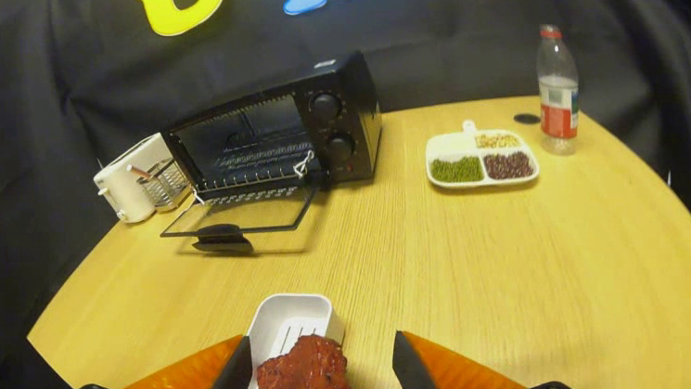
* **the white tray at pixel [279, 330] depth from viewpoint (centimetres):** 24
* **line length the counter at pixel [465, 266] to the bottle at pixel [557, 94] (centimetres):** 28
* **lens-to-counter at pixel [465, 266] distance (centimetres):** 25
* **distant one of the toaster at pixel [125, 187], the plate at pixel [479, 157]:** toaster
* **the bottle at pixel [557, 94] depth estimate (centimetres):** 29
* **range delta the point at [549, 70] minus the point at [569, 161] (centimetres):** -4
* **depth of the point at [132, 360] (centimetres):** 24
